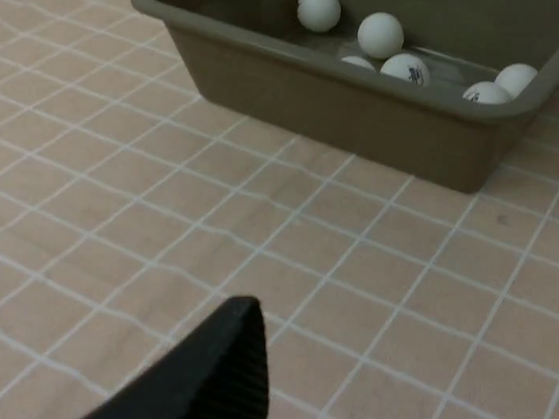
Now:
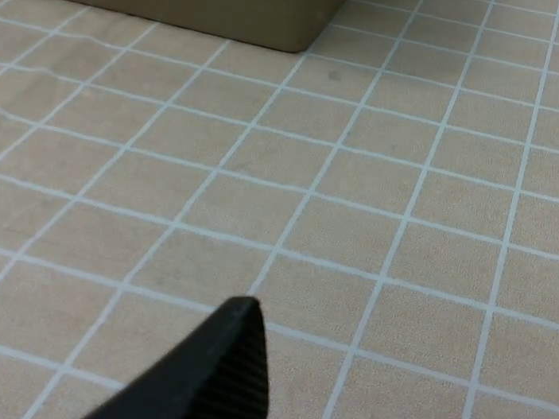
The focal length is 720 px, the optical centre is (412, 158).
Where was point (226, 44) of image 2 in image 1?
[410, 180]
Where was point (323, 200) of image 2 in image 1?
[488, 350]
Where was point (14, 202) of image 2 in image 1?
hidden
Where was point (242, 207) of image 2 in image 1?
[419, 349]
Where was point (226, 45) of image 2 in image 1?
[410, 181]
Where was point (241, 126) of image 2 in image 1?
[420, 265]
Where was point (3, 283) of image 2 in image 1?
hidden
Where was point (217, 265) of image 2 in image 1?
[397, 405]
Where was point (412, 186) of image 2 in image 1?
out of view
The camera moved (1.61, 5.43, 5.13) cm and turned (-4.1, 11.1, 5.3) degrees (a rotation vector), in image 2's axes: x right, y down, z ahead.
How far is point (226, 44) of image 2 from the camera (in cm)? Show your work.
In image 1: (410, 180)
Lens distortion: small
With the camera's turn undone = (410, 180) rotated by (4.1, -11.1, -5.3) degrees = (268, 135)
Disparity in y = 135 − 44 = 91 px
Pixels from centre = 135 − 158 = -23 px
Depth = (focal length × move down − pixels from centre × move ahead) / disparity = (720 × 5.43 − (-23) × 5.13) / 91 = (3909.6 − (-117.99)) / 91 = 4027.59 / 91 = 44.3 cm
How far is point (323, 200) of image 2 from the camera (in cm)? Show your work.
In image 1: (488, 350)
Lens distortion: small
With the camera's turn undone = (488, 350) rotated by (4.1, -11.1, -5.3) degrees = (363, 294)
Disparity in y = 294 − 200 = 94 px
Pixels from centre = 294 − 158 = 136 px
Depth = (focal length × move down − pixels from centre × move ahead) / disparity = (720 × 5.43 − 136 × 5.13) / 94 = (3909.6 − 697.68) / 94 = 3211.92 / 94 = 34.2 cm
